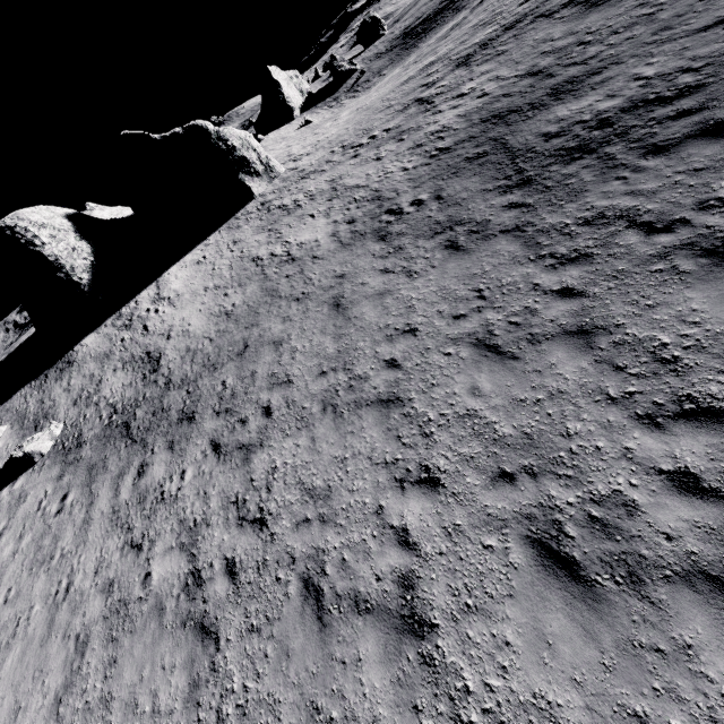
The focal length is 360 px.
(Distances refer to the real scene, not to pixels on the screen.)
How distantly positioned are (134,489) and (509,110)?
19.1m

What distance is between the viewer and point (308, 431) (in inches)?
363

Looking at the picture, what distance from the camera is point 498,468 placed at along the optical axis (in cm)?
610

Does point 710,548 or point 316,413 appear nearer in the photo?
point 710,548

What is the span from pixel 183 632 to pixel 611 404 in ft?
29.9

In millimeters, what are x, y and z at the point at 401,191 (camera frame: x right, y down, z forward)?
(1622, -7077, 15047)

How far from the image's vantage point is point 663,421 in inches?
205

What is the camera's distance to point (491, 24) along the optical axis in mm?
23250

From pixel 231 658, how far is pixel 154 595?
3.06 metres

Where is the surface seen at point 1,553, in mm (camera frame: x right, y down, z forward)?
(-12231, 6509, 12289)

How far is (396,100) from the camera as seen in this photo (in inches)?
977

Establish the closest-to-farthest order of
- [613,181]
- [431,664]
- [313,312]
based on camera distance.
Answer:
[431,664] < [613,181] < [313,312]

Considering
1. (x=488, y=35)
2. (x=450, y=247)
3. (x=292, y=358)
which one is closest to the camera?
(x=450, y=247)

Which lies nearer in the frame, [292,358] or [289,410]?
[289,410]

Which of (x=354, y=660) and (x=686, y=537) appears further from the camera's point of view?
(x=354, y=660)

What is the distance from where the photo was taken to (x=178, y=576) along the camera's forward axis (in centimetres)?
838

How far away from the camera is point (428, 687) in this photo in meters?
4.82

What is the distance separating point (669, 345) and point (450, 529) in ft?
15.0

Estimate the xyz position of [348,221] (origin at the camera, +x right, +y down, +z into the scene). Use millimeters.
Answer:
(-574, -6216, 15977)

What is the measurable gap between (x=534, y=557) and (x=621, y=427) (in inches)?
92.1

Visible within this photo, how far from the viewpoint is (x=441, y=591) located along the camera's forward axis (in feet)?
17.9

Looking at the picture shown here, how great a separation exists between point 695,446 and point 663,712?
3032 millimetres

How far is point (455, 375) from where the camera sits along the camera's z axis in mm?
7820
